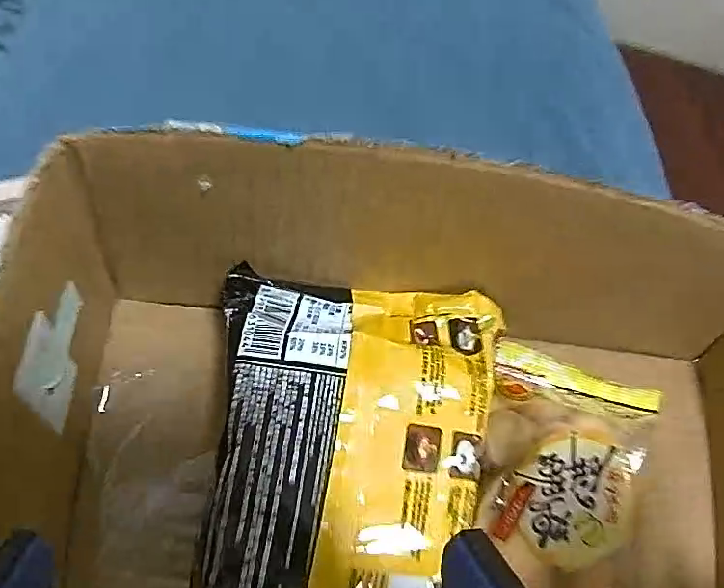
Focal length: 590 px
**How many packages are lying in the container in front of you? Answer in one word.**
Two

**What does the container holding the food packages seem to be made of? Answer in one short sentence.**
It seems to be made of brown cardboard.

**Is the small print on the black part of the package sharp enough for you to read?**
No, the small print is too blurry to read.

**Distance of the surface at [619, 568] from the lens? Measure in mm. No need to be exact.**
approx. 212 millimeters

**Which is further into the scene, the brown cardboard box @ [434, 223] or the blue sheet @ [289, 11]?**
the blue sheet

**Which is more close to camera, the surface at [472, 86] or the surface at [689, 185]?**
the surface at [472, 86]

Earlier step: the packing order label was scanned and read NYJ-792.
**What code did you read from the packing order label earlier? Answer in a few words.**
The code was NYJ-792.

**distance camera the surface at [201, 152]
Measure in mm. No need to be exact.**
approx. 176 millimeters

